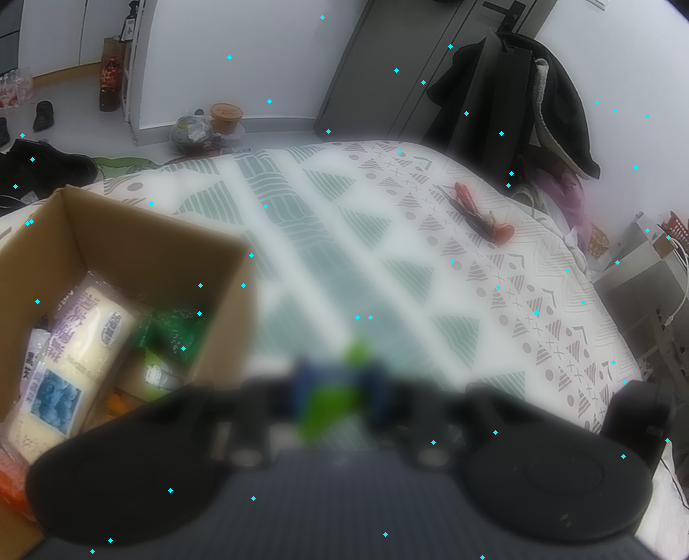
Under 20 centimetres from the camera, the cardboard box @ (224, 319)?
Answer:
Yes
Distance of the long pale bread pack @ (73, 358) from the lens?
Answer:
12.4 centimetres
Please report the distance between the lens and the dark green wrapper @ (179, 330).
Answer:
17.9 centimetres
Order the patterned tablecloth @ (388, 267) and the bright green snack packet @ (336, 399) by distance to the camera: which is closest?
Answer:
The bright green snack packet
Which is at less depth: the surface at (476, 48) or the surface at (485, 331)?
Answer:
The surface at (485, 331)
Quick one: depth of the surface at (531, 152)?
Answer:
71.7 centimetres
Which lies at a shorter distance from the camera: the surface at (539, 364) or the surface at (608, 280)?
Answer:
The surface at (539, 364)
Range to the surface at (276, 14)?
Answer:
91.8 centimetres
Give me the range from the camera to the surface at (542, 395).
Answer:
29.7 centimetres
